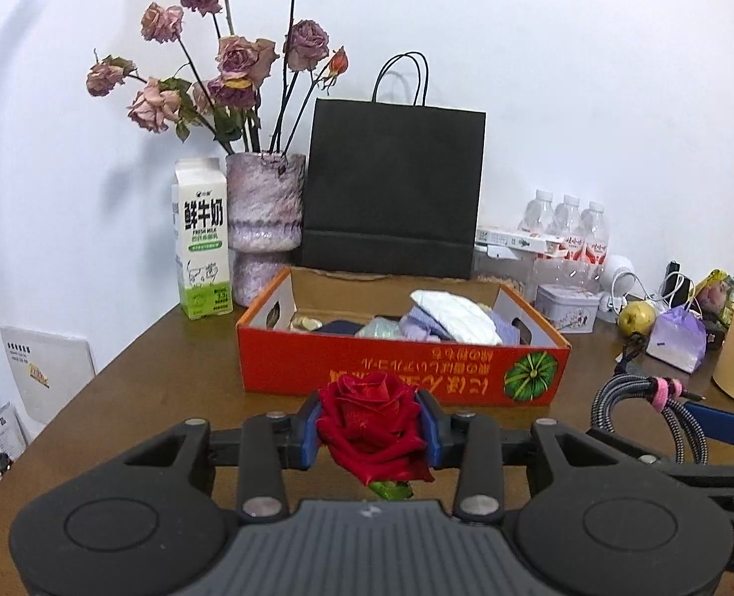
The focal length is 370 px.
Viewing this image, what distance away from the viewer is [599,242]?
0.60m

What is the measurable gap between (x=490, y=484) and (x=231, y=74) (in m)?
0.47

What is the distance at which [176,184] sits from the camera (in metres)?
0.46

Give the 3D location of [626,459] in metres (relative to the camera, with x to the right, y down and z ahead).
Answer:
(0.062, 0.038, 0.066)

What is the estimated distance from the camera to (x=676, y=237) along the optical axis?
641 mm

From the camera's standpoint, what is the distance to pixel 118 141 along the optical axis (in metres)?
0.58

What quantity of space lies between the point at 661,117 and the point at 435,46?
0.53 m

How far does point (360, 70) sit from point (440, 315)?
0.45 m

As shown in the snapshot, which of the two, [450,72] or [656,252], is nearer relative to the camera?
[450,72]

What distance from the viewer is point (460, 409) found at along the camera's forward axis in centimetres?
34.6

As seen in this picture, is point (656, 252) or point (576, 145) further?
point (656, 252)

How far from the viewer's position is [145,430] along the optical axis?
27.3 centimetres

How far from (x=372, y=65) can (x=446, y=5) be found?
0.634 feet

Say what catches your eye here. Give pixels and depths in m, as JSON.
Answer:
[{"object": "milk carton", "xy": [202, 242], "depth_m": 0.490}, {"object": "red box", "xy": [404, 366], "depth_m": 0.336}]

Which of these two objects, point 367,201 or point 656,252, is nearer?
point 367,201

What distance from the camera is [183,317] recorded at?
0.52 metres

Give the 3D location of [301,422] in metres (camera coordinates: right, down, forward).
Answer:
(-0.020, 0.038, 0.109)

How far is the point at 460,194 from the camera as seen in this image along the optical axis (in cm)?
51.1
